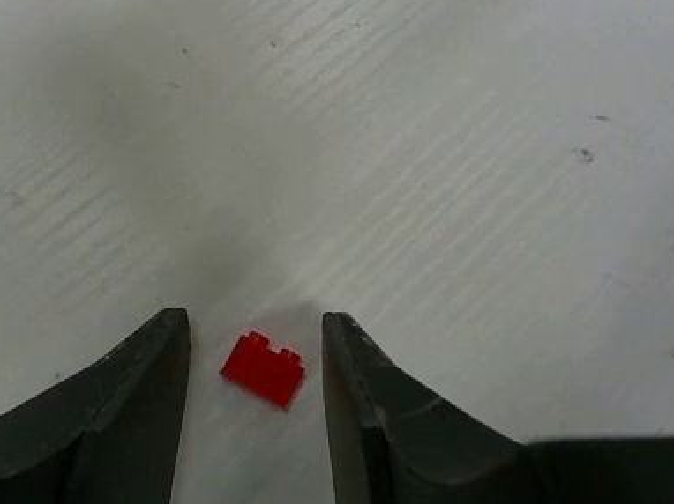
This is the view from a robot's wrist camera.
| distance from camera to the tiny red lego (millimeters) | 151 |
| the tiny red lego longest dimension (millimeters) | 16 |
